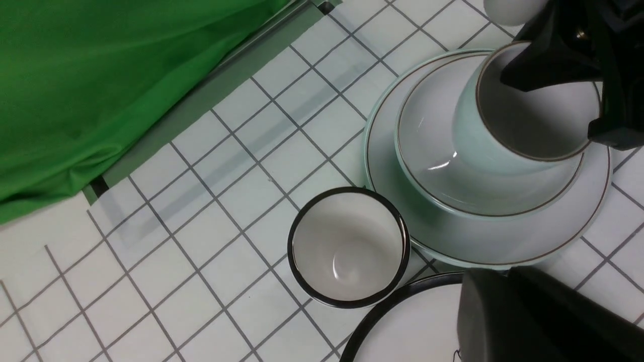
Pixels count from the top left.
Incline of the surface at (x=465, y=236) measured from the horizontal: 20°
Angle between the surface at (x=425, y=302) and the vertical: 51°
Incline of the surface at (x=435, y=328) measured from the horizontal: 10°
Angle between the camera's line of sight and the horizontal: 69°
